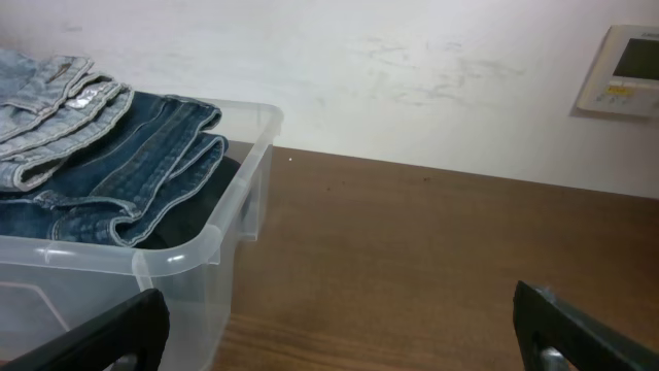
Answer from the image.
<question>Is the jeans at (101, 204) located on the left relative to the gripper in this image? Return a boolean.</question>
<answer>true</answer>
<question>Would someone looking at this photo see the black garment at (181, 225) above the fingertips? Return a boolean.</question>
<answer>true</answer>
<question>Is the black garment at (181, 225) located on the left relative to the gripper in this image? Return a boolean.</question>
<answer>true</answer>
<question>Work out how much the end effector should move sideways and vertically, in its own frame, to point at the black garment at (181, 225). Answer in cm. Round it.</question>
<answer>left 11cm; down 6cm</answer>
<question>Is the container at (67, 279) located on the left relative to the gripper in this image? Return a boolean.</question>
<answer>true</answer>
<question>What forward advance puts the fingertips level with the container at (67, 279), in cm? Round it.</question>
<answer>7cm</answer>
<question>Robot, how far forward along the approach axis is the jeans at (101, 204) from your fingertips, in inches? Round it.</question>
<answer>5in</answer>
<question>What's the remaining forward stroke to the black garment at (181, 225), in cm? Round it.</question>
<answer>15cm</answer>
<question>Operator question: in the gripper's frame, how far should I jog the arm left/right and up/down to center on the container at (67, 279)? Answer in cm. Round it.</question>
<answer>left 14cm; down 5cm</answer>
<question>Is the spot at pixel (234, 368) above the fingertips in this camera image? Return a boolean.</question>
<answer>false</answer>
